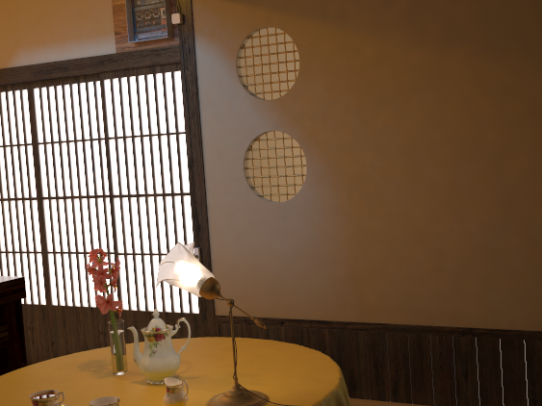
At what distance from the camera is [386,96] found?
4567 millimetres

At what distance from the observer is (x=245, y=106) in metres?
5.02

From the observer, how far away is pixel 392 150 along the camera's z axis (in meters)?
4.59

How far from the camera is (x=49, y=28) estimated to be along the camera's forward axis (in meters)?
5.71

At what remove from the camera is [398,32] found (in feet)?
14.8

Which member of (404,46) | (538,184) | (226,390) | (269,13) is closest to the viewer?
(226,390)

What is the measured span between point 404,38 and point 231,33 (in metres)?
1.09

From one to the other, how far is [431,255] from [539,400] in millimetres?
911

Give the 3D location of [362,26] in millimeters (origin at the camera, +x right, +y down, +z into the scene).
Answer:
(496, -957, 4594)

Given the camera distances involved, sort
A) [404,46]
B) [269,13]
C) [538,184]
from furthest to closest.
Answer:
[269,13]
[404,46]
[538,184]

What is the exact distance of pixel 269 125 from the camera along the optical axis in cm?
495

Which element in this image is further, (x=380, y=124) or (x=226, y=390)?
(x=380, y=124)

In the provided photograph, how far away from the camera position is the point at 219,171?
16.9 ft

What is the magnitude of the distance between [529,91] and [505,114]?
6.2 inches

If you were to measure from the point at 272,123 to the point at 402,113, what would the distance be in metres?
0.80

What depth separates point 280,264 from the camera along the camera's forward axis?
501 cm

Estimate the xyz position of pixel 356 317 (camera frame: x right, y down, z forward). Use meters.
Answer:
(0.48, 0.64, 4.79)

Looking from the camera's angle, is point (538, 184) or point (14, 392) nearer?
point (14, 392)

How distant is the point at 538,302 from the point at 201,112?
2.24 metres

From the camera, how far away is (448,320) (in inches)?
178

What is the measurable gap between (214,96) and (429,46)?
54.0 inches

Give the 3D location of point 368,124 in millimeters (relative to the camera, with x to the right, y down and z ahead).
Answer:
(531, -429, 4638)

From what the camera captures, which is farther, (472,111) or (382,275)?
(382,275)
